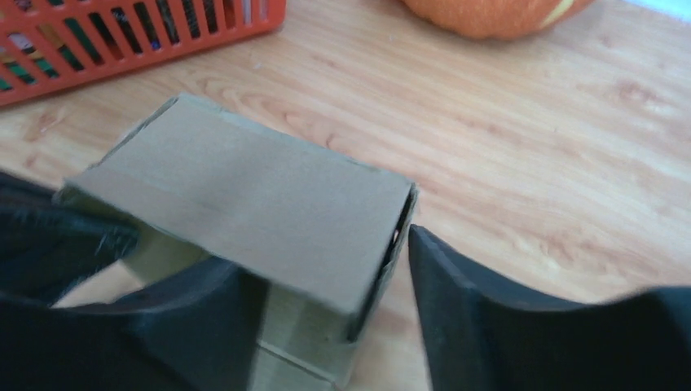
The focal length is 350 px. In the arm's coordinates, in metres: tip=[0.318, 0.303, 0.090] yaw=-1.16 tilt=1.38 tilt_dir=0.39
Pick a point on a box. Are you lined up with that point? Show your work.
Box: at (231, 191)
Going straight down, the gripper lands at: (328, 235)
Gap right in the picture ≈ -0.036 m
Gap up in the picture ≈ 0.003 m
Picture right, in the arm's axes = (cos(yaw), sin(yaw)) = (cos(-1.16), sin(-1.16)) = (0.399, -0.917)
Picture up, in the arm's axes = (-sin(yaw), cos(yaw)) = (0.917, 0.399)
Move = gap right * picture right + gap up * picture up = -0.036 * (0.399, -0.917) + 0.003 * (0.917, 0.399) = (-0.012, 0.034) m
Goal = tip + move = (0.318, 0.303) + (-0.012, 0.034) = (0.306, 0.337) m
Length of the move = sqrt((-0.012)^2 + 0.034^2) = 0.036 m
Lined up (within 0.02 m)? 0.036 >= 0.02, so no
